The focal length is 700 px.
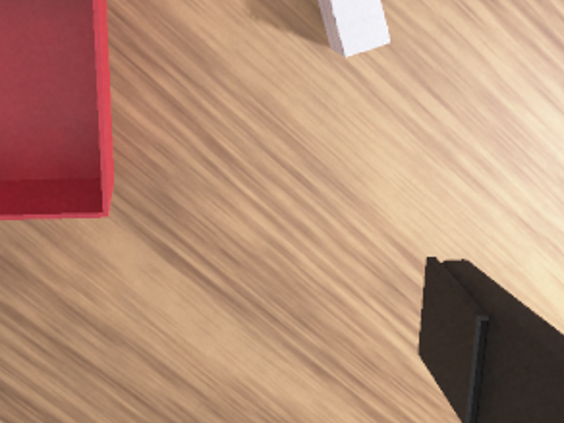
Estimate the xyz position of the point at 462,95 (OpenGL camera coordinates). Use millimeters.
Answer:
(110, 73, -452)

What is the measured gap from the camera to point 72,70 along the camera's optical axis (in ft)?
1.309

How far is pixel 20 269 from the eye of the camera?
17.48 inches

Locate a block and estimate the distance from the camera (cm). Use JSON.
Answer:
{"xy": [350, 8], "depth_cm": 38.6}

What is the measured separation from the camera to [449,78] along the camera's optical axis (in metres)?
0.446

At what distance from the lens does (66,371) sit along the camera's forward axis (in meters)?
0.477

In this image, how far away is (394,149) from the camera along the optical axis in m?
0.457

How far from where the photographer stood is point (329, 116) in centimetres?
44.2

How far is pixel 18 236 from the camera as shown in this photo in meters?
0.435

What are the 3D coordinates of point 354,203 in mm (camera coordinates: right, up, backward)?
(45, 6, -467)

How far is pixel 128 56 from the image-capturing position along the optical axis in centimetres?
40.5
